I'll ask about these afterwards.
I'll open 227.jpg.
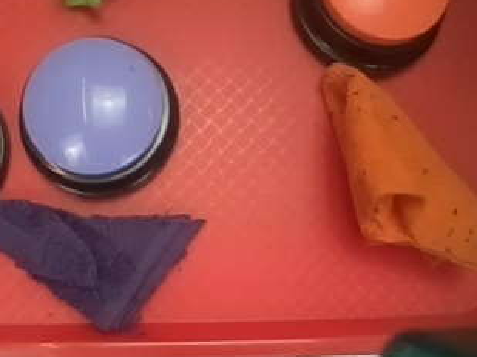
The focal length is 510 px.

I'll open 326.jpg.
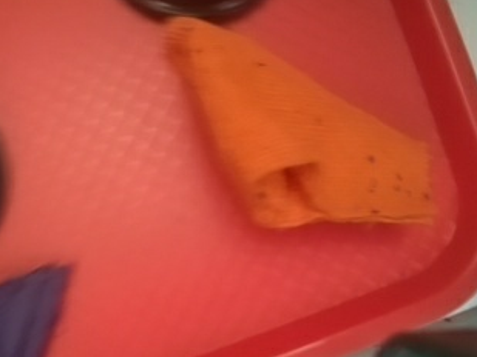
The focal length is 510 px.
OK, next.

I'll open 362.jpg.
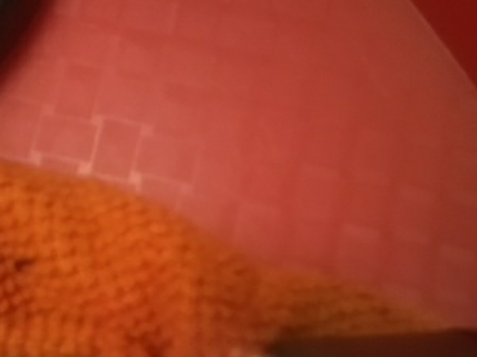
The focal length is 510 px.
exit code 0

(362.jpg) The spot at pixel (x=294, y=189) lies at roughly 8.7 cm from the camera.
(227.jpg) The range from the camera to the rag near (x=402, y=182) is 23.7 cm.
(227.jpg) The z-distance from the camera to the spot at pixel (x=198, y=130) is 29.8 cm.
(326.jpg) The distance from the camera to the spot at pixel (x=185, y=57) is 21.4 cm.
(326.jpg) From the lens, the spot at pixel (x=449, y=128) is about 24.5 cm away.
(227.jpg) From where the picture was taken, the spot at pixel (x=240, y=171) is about 29.8 cm away.
